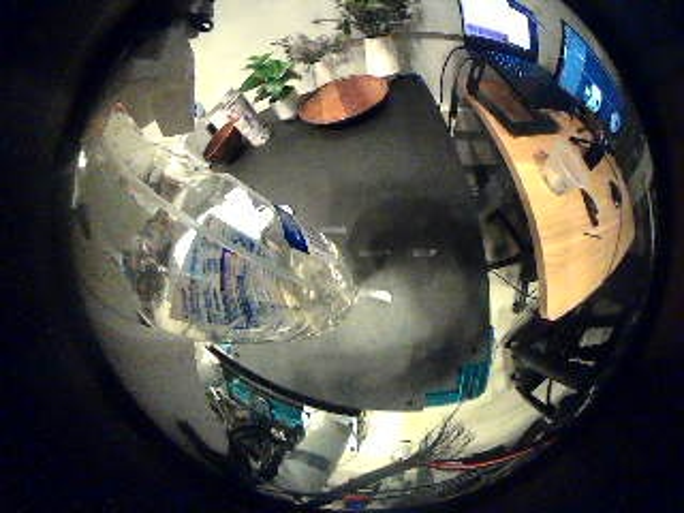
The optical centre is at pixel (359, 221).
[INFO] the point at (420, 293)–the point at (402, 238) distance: 90 mm
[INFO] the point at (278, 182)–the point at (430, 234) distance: 348 mm
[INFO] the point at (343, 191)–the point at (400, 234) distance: 136 mm
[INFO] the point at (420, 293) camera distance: 217 mm
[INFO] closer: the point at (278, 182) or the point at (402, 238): the point at (402, 238)
